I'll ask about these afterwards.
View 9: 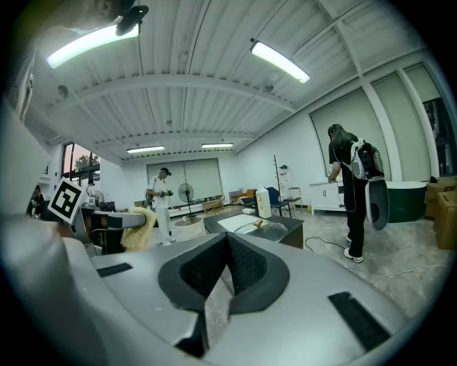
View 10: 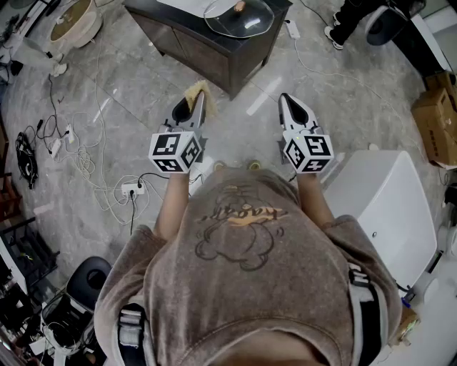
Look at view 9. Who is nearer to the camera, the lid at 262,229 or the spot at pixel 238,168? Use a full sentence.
When the lid at 262,229 and the spot at pixel 238,168 are compared by distance to the camera, the closer is the lid at 262,229.
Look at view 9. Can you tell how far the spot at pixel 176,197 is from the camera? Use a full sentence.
From the lens, the spot at pixel 176,197 is about 4.67 metres away.
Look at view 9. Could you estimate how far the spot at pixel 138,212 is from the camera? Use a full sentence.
The estimated depth of the spot at pixel 138,212 from the camera is 0.19 metres.
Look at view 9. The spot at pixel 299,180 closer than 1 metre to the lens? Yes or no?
no
